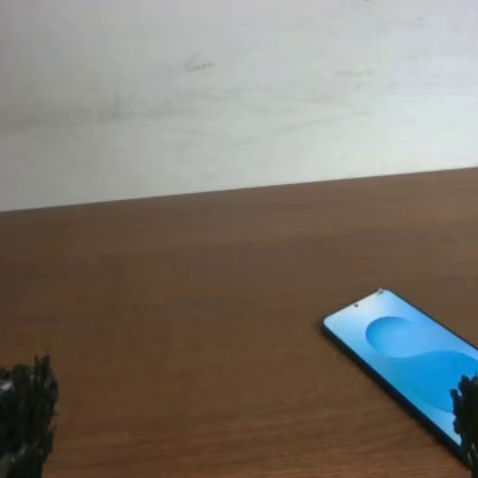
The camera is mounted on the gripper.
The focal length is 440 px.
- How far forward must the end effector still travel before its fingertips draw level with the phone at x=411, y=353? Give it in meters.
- 0.180 metres
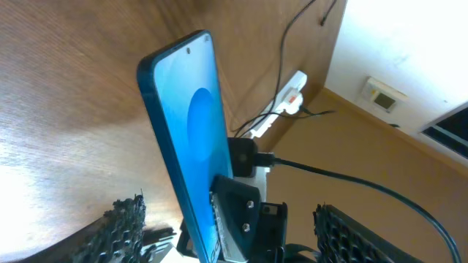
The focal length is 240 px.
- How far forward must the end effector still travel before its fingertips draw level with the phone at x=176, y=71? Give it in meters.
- 0.041 metres
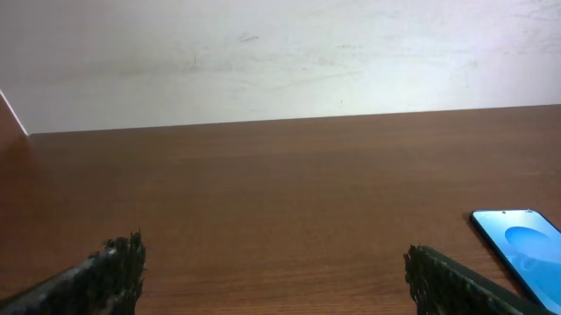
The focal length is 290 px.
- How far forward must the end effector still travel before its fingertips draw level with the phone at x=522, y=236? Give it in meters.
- 0.164 metres
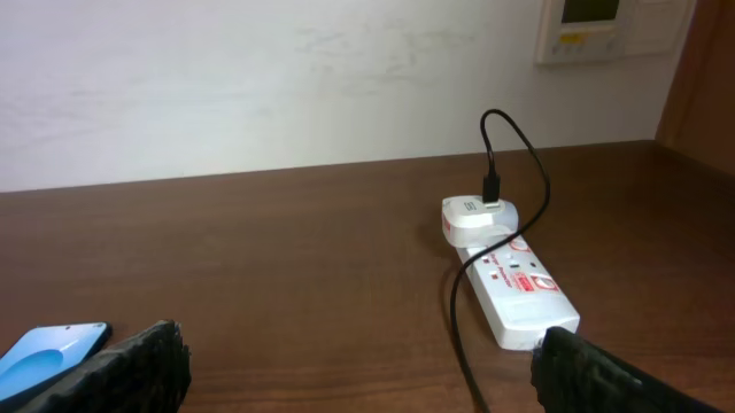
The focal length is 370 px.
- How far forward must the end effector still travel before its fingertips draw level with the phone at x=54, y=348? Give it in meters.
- 0.154 metres
